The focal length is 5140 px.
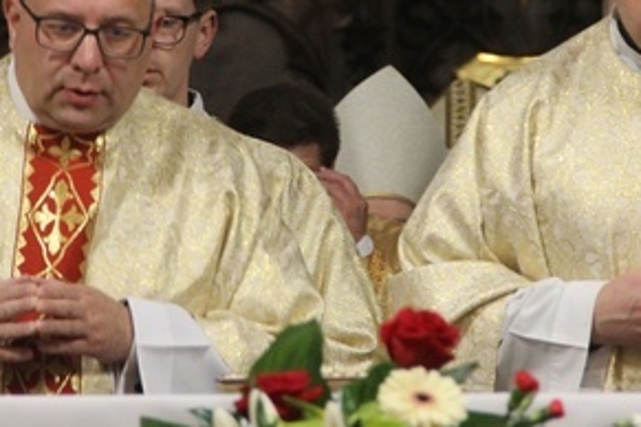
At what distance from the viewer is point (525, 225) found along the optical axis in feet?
28.9

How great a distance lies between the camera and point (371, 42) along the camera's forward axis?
17169 mm

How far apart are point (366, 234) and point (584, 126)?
3.20 m

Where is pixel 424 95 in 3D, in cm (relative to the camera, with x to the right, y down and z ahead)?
(34, -39, 1691)

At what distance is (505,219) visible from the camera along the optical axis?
881 centimetres

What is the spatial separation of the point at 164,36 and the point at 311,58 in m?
7.06

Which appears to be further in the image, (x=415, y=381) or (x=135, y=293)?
(x=135, y=293)

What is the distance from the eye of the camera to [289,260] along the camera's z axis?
887 cm

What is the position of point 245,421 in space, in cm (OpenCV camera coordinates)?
(-9, 24, 589)

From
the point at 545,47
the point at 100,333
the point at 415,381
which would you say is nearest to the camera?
the point at 415,381

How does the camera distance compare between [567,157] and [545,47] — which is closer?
[567,157]

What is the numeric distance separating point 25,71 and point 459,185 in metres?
0.78

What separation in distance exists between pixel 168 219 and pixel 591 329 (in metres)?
0.98

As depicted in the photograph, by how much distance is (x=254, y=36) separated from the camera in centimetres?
1785

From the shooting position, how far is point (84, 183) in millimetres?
9036

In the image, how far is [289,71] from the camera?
17.7 m

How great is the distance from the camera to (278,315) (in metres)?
8.72

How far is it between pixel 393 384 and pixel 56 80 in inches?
133

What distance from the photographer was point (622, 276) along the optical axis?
833 centimetres

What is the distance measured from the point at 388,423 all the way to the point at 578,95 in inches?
141

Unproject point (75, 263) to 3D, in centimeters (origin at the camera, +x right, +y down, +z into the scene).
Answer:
(-42, 9, 892)

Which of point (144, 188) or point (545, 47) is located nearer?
point (144, 188)

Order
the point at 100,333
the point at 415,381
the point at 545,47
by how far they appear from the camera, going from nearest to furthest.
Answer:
1. the point at 415,381
2. the point at 100,333
3. the point at 545,47
